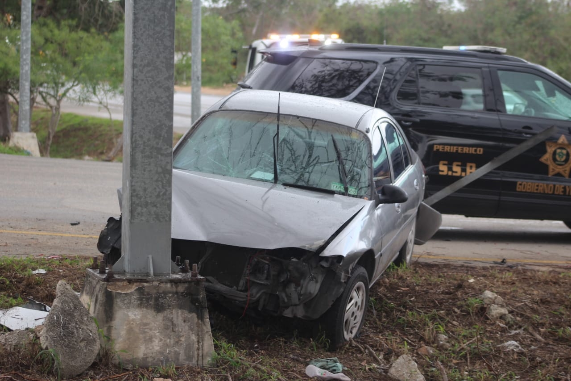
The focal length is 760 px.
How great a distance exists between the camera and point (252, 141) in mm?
5910

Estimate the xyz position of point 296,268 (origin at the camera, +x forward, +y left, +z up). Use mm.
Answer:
(4559, -66, -471)

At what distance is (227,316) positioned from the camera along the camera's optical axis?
17.2 ft

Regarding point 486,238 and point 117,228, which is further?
point 486,238

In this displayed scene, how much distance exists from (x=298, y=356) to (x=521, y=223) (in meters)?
7.55

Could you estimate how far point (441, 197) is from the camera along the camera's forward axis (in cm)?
866

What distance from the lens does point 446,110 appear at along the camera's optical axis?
880cm

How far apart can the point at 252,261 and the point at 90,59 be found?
20.9 metres

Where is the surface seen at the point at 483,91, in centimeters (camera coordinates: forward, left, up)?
(893, -234, 116)

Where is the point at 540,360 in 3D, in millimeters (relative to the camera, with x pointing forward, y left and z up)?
(5098, -1723, -1143)

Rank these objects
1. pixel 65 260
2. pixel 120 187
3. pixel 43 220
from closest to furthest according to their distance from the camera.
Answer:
pixel 65 260 → pixel 43 220 → pixel 120 187

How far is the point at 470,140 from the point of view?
871 centimetres

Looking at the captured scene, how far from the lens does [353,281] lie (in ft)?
15.9

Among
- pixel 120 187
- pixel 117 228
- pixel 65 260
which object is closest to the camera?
pixel 117 228

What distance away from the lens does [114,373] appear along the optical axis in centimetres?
387

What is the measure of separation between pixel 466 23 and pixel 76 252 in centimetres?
3693

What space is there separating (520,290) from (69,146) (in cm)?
2519

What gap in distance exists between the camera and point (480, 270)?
7.62 meters

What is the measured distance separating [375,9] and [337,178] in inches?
1796

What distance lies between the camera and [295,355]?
4645mm

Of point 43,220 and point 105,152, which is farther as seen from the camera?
point 105,152

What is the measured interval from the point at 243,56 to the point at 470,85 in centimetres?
4669

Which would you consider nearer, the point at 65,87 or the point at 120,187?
the point at 120,187
